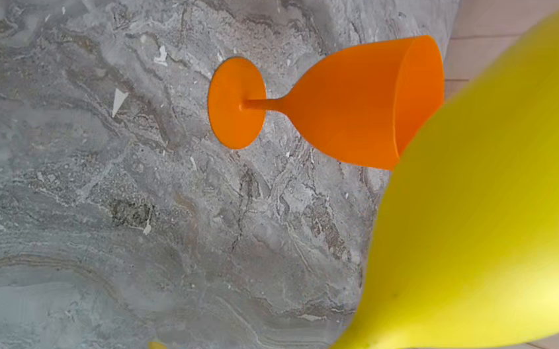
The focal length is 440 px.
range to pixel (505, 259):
127 mm
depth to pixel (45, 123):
272 mm
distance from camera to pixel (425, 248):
134 mm
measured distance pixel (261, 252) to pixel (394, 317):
330 mm
